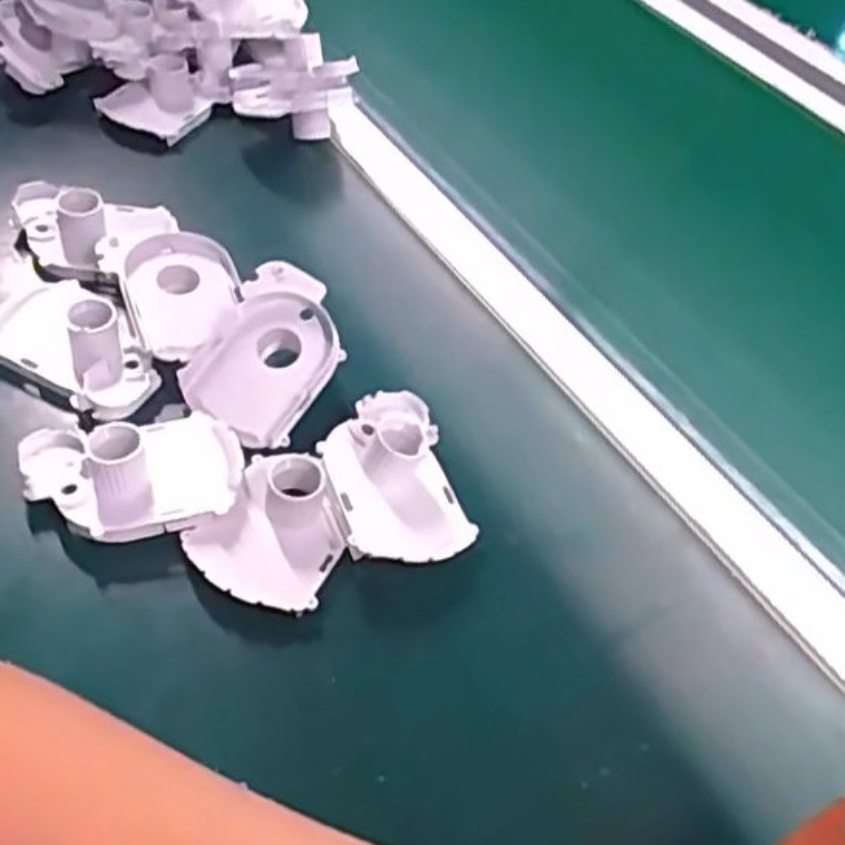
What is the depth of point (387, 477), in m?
0.436
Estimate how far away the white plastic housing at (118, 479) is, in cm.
43.6
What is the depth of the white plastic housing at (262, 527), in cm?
42.9
